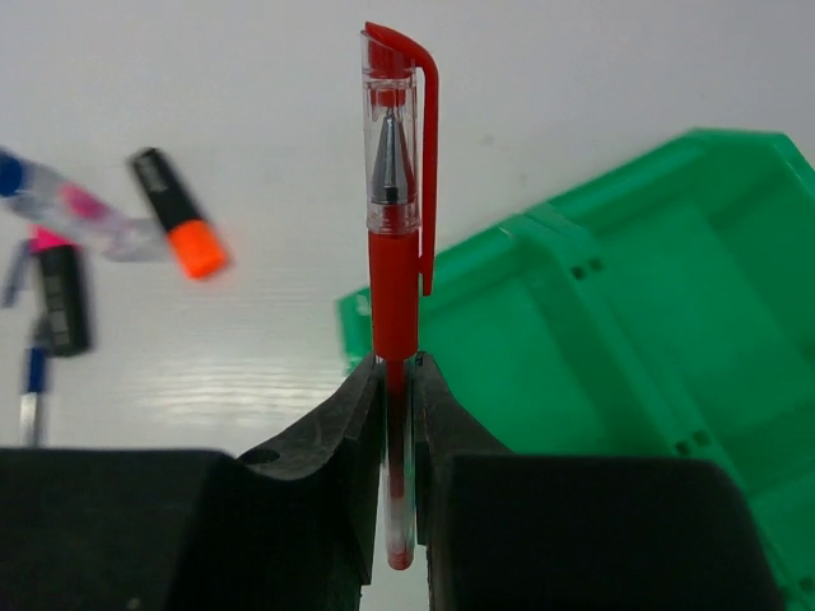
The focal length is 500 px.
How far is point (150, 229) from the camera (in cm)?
34.4
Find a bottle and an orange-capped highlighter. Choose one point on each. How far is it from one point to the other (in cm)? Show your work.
Bottle: at (35, 191), depth ≈ 26.0 cm
Orange-capped highlighter: at (199, 251), depth ≈ 32.2 cm
Gap in the image plane ≈ 6.5 cm
Depth gap = 32.2 - 26.0 = 6.2 cm
Straight-line distance = √(gap in the image plane² + depth gap²) = √(6.5² + 6.2²) = 9.0 cm
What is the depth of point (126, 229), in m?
0.328
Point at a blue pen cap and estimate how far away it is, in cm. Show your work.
Location: (13, 172)
Edge pixels: (12, 157), (12, 195)
Span in the image = 195 - 157 = 38 px
Actual span ≈ 1.9 cm
Depth = focal length · actual span / span in the image = 500 · 1.9 / 38 = 25.0 cm
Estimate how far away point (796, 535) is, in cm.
19.6
